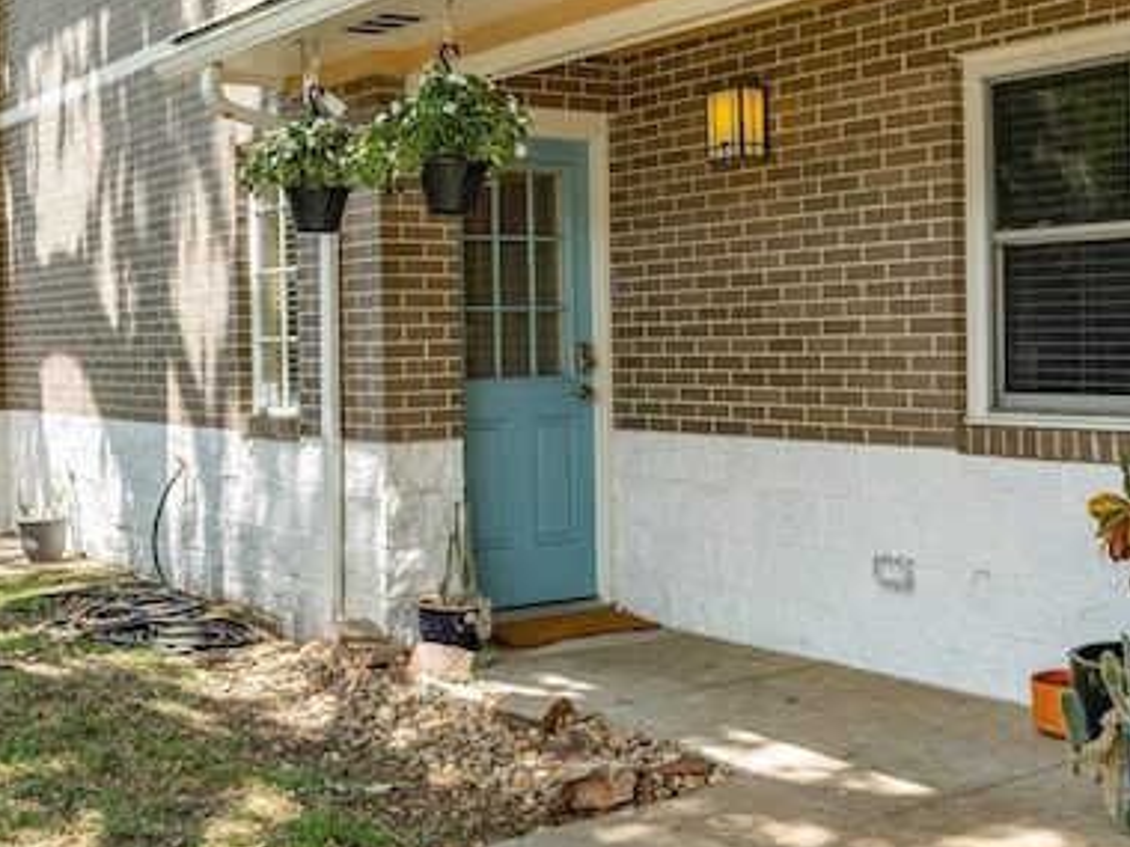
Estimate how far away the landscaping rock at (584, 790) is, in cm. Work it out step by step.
Endpoints: (543, 791), (638, 786)
True size ≈ 29.6 cm
Size in pixels = √((638 − 543)² + (791 − 786)²) = 95 px
Focal length ≈ 1420 px
Depth = focal length × true size ÷ size in pixels = 1420 × 29.6 ÷ 95 = 442.4 cm
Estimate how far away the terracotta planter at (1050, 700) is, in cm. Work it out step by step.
Endpoints: (1054, 668), (1049, 738)
True size ≈ 24.5 cm
Size in pixels = √((1054 − 1049)² + (738 − 668)²) = 70 px
Depth = focal length × true size ÷ size in pixels = 1420 × 24.5 ÷ 70 = 497.0 cm
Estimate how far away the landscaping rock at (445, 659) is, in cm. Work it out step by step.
Endpoints: (409, 658), (474, 668)
True size ≈ 27.3 cm
Size in pixels = √((474 − 409)² + (668 − 658)²) = 66 px
Depth = focal length × true size ÷ size in pixels = 1420 × 27.3 ÷ 66 = 587.4 cm
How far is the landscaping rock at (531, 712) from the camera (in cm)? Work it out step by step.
Endpoints: (490, 706), (571, 715)
True size ≈ 29.9 cm
Size in pixels = √((571 − 490)² + (715 − 706)²) = 81 px
Depth = focal length × true size ÷ size in pixels = 1420 × 29.9 ÷ 81 = 524.2 cm
